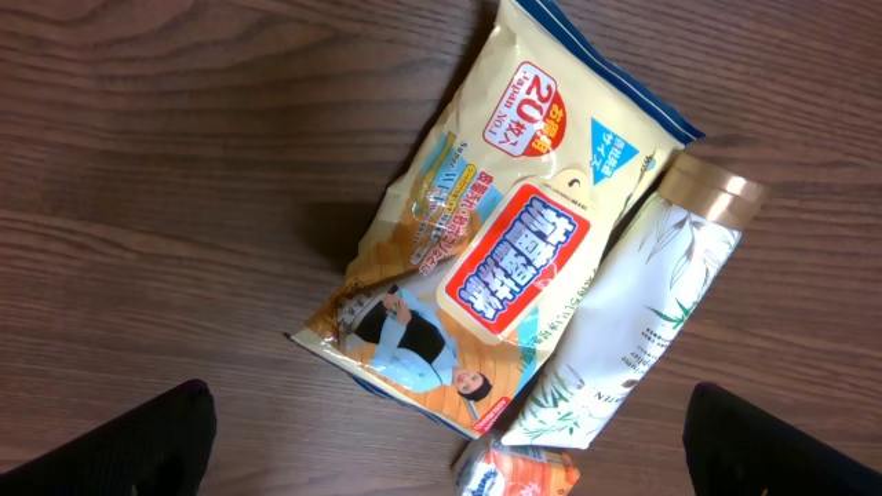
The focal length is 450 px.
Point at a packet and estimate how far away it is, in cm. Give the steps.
Position in the image: (553, 138)
Edge pixels: (386, 396), (606, 60)
Span in the image = √((606 − 386)² + (396 − 60)²) = 402 px
True span ≈ 19.8 cm
Depth = focal length × true span / span in the image = 450 × 19.8 / 402 = 22.2 cm
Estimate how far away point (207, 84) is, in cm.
22.1
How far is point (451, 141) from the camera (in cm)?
21.3
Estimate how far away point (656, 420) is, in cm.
33.0
